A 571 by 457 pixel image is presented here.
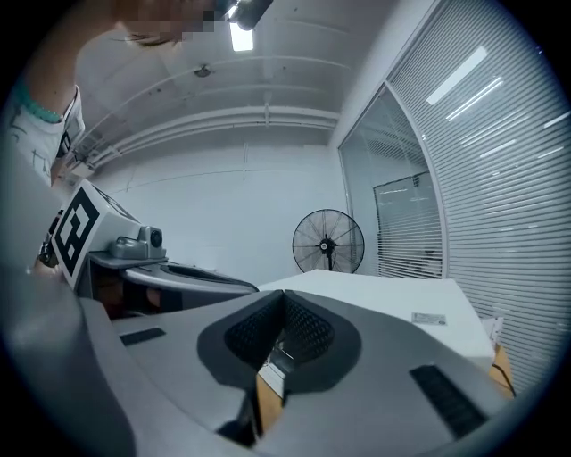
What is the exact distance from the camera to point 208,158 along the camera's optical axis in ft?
5.97

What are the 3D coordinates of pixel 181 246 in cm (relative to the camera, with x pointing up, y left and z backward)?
(-31.1, 151.0, -165.0)

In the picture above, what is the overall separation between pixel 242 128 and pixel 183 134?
37.05 inches

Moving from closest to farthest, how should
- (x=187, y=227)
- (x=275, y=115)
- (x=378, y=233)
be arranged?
(x=378, y=233) < (x=275, y=115) < (x=187, y=227)

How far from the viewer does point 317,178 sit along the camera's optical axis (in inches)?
74.05

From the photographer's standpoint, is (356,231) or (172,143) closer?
(356,231)

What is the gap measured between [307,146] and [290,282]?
2.14 metres

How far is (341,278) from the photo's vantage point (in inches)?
13.84

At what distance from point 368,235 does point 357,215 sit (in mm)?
279

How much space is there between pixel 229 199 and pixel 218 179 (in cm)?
37.1

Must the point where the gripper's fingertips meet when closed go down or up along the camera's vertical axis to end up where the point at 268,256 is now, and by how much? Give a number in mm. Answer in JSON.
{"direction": "down", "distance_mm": 356}

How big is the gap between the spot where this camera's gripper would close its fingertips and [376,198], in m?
1.35

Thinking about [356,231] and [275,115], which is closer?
[356,231]

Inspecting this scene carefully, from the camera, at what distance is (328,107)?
1649 millimetres

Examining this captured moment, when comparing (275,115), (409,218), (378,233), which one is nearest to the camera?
(409,218)

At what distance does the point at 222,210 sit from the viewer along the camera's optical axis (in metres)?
1.75

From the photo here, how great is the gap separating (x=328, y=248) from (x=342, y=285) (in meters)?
1.15

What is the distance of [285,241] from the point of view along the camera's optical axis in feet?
5.77

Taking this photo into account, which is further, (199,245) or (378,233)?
(199,245)

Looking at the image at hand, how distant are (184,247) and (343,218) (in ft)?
7.00

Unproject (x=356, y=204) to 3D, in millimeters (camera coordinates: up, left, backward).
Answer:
(238, -817, -1457)

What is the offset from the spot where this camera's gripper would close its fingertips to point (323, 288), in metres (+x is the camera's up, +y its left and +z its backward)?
(-0.093, -0.093, -0.182)

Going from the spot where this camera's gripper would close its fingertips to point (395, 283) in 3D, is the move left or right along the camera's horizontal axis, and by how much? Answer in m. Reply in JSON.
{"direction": "right", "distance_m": 0.264}

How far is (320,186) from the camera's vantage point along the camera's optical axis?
6.132 ft

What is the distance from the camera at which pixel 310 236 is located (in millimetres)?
1470

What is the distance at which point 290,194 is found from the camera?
1834 mm

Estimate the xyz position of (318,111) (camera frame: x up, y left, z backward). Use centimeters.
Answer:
(149.0, -41.5, -142.4)
